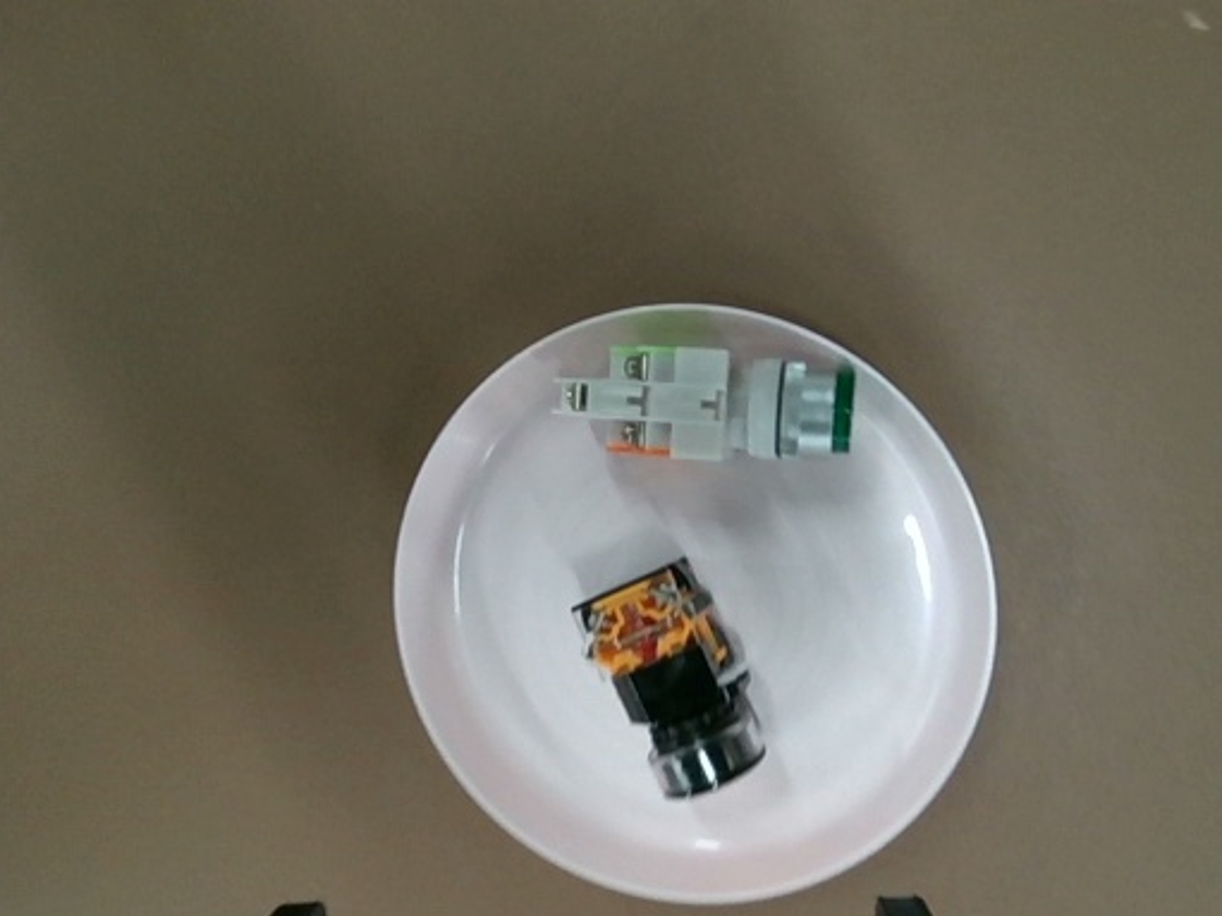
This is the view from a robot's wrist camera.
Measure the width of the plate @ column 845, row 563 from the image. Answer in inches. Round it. ~7 in.
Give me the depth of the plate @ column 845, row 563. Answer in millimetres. ~281 mm.
